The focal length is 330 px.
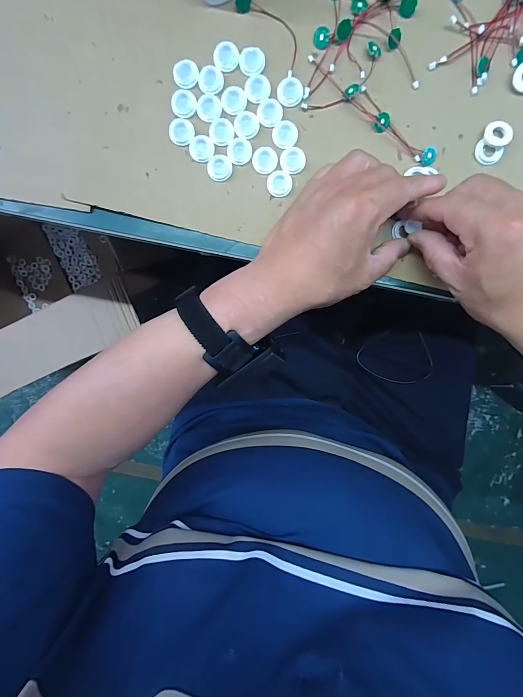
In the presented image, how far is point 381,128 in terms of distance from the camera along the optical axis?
0.296 meters

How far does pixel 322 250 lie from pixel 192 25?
0.242 m

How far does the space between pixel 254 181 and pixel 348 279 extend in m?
0.133

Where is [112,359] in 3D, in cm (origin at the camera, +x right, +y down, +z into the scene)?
(-11.7, 0.9, 26.1)

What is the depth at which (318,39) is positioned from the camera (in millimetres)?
290

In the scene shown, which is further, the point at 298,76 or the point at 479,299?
the point at 298,76

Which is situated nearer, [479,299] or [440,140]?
[479,299]

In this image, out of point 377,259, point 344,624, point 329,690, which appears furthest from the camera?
point 377,259

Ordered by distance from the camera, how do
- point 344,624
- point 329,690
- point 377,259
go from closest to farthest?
1. point 329,690
2. point 344,624
3. point 377,259

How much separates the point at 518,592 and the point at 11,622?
5.036 feet

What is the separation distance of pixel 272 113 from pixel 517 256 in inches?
9.25

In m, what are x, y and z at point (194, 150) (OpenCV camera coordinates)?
(-0.062, -0.184, 0.306)

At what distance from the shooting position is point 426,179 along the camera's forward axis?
0.845ft

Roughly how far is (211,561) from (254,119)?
14.62 inches

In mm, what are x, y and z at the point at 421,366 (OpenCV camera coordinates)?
(224, 26, 462)

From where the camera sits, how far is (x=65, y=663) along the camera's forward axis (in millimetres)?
189

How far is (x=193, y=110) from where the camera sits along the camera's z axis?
303 mm

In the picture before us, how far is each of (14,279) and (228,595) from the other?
1.160 meters

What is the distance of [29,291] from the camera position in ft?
3.429

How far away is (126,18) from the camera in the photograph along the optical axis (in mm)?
298

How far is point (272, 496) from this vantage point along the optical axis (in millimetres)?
304

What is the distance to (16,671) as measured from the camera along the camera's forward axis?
17.4cm

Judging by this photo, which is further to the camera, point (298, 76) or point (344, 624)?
point (298, 76)
